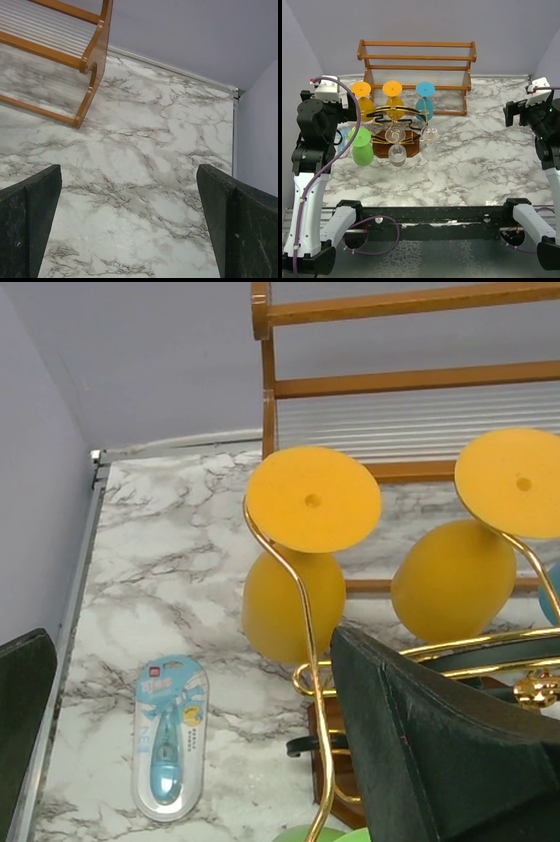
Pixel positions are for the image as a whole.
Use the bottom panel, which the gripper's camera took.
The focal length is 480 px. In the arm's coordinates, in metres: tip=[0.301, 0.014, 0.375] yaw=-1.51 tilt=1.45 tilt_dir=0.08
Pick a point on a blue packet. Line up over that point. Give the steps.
Blue packet: pixel (166, 734)
Spot straight below the gripper: (261, 799)
Offset right in the picture ≈ -0.094 m
Offset up in the picture ≈ 0.063 m
Picture right, in the arm's axes = (cos(yaw), sin(yaw)) = (cos(-1.51), sin(-1.51)) = (0.061, -0.998)
Picture up, in the arm's axes = (-sin(yaw), cos(yaw)) = (0.998, 0.061)
Move = offset right × picture right + offset up × picture up = -0.094 × (0.061, -0.998) + 0.063 × (0.998, 0.061) = (0.057, 0.098) m
Goal = tip + move = (0.301, 0.014) + (0.057, 0.098) = (0.358, 0.112) m
Distance to move = √(0.057² + 0.098²) = 0.113 m
Lined up already (within 0.02 m)? 0.113 ≥ 0.02, so no
